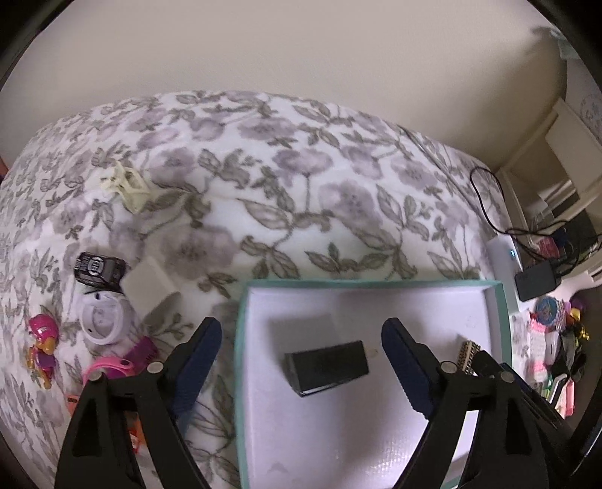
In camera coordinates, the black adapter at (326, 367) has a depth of 14 cm.
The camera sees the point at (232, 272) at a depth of 20 cm.
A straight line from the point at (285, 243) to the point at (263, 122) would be 19 cm long.
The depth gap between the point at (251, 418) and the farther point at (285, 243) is 6 cm.
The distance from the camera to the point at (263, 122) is 28 cm.
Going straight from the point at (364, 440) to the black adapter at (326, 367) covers 10 cm.
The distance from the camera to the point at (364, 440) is 15 cm.
